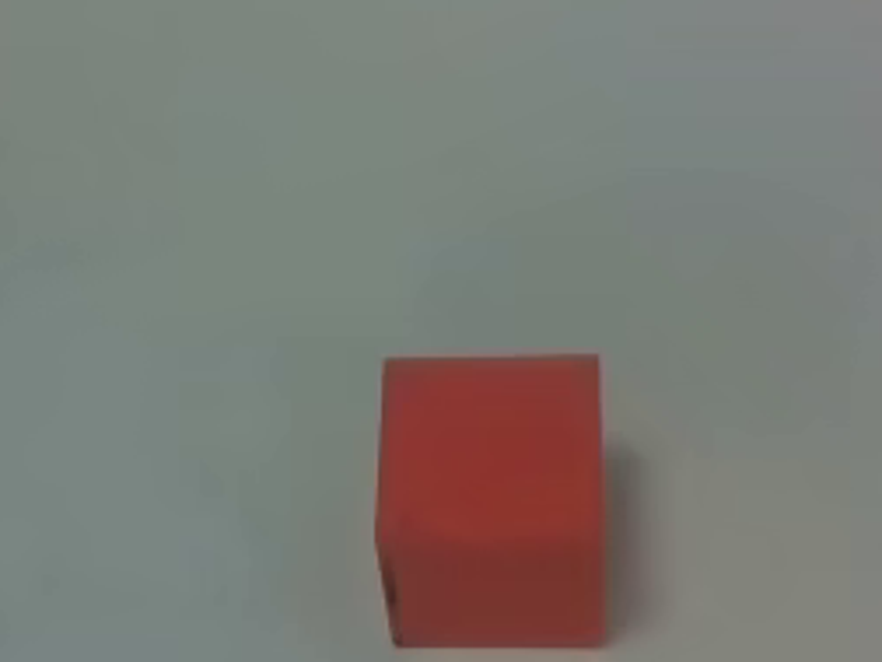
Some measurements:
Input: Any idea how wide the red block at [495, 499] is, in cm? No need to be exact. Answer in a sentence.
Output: The estimated width of the red block at [495, 499] is 4 cm.
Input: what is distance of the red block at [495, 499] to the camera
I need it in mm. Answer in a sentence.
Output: Seen from the camera, the red block at [495, 499] lies at a depth of 376 mm.
